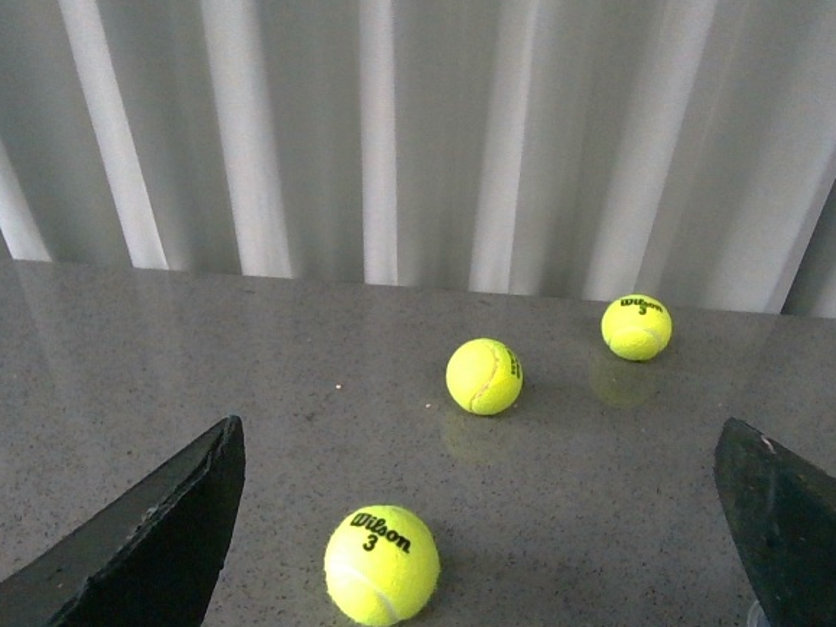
In this picture, the tennis ball at [383, 558] is left of the gripper or right? Return JSON.
Answer: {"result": "left"}
How much reach is still needed along the approach axis to get level with the tennis ball at [383, 558] (millimeters)? Return JSON.
Answer: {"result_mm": 135}
